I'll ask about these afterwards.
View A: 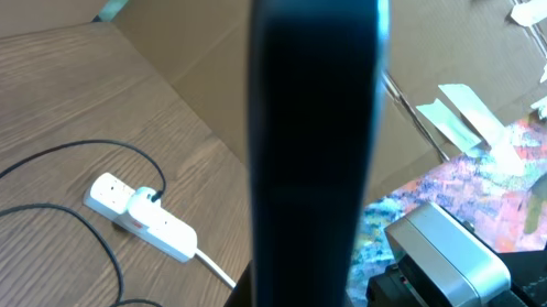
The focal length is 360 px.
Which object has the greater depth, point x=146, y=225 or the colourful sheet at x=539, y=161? The colourful sheet at x=539, y=161.
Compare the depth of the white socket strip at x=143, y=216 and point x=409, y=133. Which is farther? Point x=409, y=133.
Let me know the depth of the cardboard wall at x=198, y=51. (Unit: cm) Roughly 88.0 centimetres.
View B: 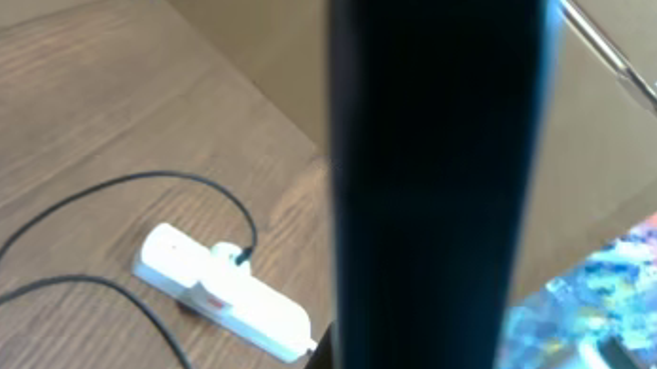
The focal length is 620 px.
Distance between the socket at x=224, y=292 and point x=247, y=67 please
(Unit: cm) Roughly 47.7 centimetres.
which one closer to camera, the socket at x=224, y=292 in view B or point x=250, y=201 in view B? The socket at x=224, y=292 in view B.
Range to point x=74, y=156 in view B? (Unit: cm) Roughly 65.9 centimetres.
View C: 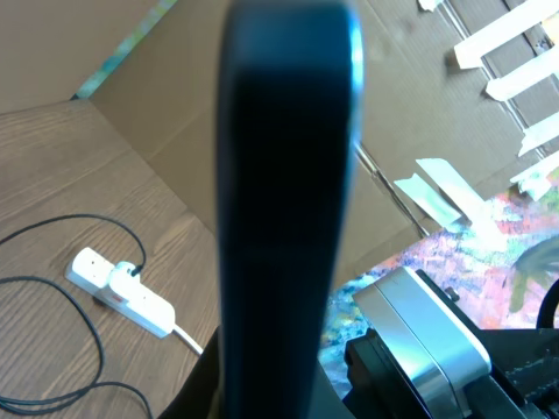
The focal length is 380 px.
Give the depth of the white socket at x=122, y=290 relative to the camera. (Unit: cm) Roughly 56.8 centimetres.
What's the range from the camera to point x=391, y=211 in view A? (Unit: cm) Roughly 103.8 centimetres.
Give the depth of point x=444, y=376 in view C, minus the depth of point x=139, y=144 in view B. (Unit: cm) -62.2 centimetres.
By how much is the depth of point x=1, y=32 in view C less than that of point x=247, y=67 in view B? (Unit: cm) 52.7 centimetres.
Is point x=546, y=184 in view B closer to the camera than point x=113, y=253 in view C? No.
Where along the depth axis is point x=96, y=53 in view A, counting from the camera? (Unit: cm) Roughly 76.8 centimetres.
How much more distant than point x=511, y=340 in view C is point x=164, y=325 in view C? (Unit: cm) Roughly 51.6 centimetres.
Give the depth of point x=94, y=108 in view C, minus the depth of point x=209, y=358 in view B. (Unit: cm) 27.7 centimetres.
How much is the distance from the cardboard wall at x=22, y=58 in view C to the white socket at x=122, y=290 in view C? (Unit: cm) Roughly 39.4 centimetres.
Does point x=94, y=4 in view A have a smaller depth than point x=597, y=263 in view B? Yes.
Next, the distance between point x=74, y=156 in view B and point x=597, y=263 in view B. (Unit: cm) Roughly 82.6 centimetres.
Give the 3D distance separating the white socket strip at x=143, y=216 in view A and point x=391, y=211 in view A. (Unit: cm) Roughly 73.1 centimetres.
